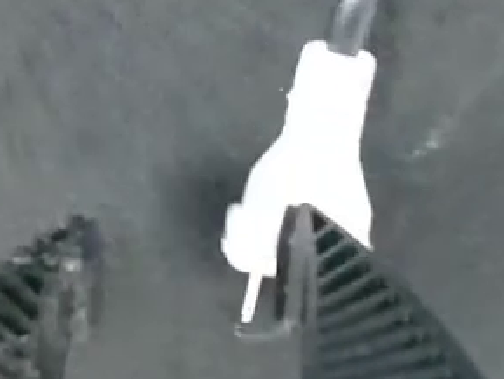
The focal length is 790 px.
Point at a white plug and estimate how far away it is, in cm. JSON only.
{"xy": [313, 165], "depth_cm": 12.6}
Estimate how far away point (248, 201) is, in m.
0.135
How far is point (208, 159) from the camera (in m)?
0.133
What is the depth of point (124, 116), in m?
0.130
